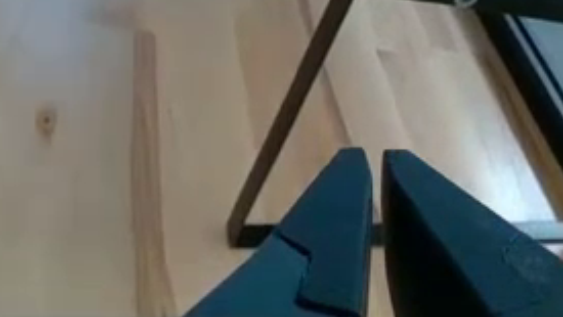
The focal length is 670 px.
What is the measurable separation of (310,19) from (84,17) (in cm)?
13.0

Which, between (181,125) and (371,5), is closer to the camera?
(181,125)

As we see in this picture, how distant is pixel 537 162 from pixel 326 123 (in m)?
0.128

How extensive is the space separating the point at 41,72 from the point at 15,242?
88mm

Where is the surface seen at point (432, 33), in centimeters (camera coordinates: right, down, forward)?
(9.9, -8.1, 42.5)

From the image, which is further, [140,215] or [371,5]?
[371,5]

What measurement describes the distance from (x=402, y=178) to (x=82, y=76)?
249 millimetres

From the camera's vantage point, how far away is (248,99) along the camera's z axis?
33.7cm

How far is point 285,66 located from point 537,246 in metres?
0.295

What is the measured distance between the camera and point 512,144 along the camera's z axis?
37.8 centimetres

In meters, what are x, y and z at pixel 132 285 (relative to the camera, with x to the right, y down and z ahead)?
(-0.054, 0.046, 0.257)

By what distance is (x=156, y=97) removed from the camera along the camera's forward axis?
0.319 m

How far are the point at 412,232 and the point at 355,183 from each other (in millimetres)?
12

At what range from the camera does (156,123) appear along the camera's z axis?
308 mm

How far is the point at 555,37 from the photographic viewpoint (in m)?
0.432

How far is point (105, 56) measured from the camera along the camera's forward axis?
1.066 ft

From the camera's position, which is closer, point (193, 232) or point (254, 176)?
point (254, 176)

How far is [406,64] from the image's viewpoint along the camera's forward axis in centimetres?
39.5

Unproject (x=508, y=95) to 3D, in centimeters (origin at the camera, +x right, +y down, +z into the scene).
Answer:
(14.2, -3.9, 40.6)

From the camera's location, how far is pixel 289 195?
30.6 centimetres

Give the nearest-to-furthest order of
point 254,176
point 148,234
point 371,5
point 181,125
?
point 254,176
point 148,234
point 181,125
point 371,5

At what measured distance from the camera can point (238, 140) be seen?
1.039ft

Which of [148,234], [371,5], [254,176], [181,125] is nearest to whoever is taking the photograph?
[254,176]
